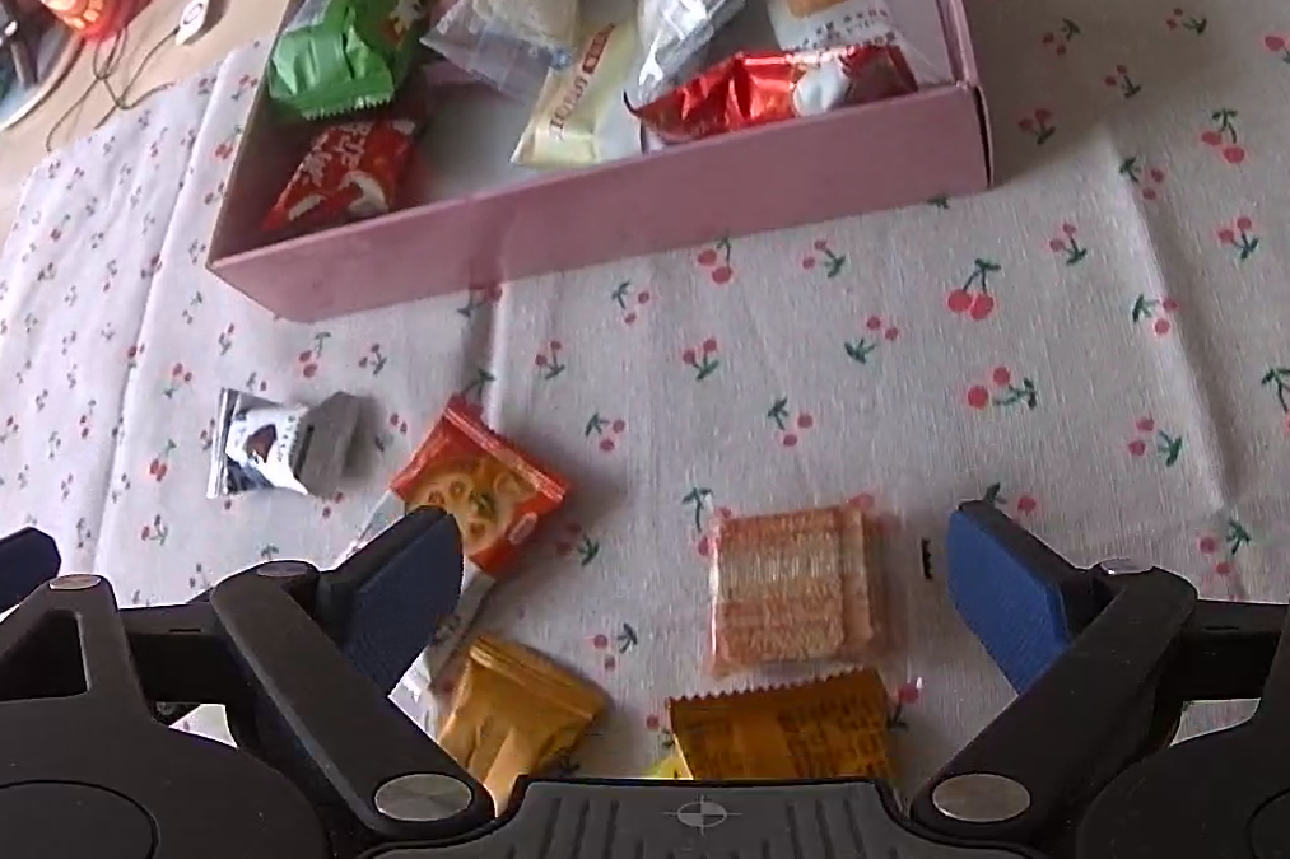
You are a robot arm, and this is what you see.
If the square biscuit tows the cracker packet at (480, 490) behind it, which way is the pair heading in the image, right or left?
right
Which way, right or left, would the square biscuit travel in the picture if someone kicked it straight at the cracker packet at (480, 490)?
left
